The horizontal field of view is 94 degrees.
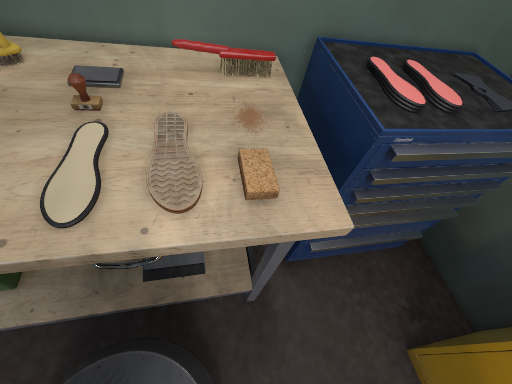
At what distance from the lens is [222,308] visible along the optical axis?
115.4cm

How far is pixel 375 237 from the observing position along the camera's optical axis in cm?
110.9

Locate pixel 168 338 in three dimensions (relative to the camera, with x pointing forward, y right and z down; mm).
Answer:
(1051, -384, 643)

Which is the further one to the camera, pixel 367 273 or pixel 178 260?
pixel 367 273

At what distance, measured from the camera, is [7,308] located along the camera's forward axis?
827mm

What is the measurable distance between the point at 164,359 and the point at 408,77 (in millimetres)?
1169

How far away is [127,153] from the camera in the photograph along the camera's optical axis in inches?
18.56

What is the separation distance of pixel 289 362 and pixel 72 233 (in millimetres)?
1080

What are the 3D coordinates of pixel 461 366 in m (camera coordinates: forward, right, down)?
(0.913, 0.782, 0.664)

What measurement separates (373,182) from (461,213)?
105.7 centimetres

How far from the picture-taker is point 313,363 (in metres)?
1.081

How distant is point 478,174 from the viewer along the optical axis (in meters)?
0.716

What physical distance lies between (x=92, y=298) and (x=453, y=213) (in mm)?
1454

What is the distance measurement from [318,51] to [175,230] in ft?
2.400

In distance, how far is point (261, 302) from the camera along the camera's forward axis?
3.926 feet

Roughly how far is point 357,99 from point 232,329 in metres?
1.069

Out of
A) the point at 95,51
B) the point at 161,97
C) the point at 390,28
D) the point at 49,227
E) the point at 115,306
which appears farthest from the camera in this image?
the point at 115,306

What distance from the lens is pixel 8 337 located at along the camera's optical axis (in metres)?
0.970

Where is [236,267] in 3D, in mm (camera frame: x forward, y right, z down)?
(1031, -84, 325)

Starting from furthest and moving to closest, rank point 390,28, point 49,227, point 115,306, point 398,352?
point 398,352, point 115,306, point 390,28, point 49,227

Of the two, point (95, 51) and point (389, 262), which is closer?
point (95, 51)

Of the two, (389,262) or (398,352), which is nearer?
(398,352)

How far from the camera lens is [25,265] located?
34.3 cm
